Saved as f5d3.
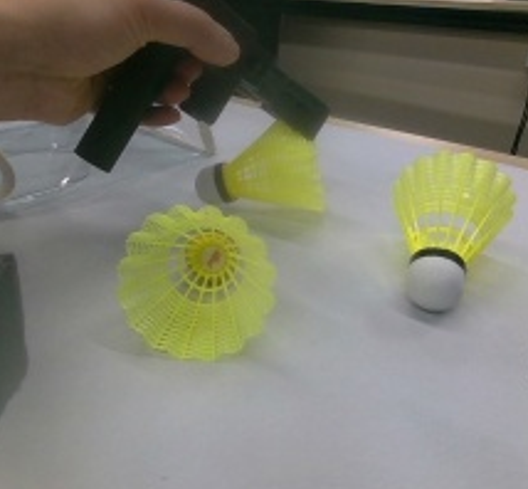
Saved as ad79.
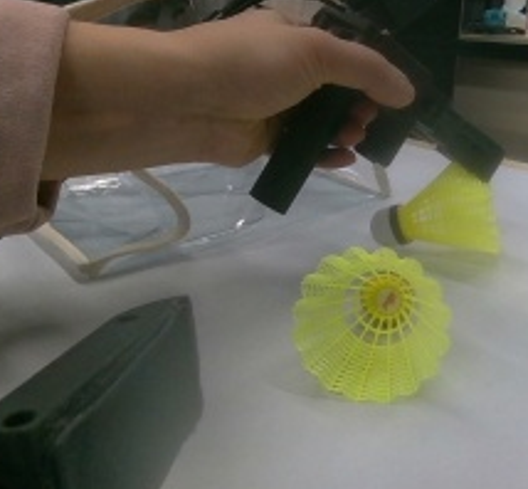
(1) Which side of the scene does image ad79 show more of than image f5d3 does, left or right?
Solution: left
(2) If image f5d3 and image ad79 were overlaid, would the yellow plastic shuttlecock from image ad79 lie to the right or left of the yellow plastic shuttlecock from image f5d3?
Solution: right
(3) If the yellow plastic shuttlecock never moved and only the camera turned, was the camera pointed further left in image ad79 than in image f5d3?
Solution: yes
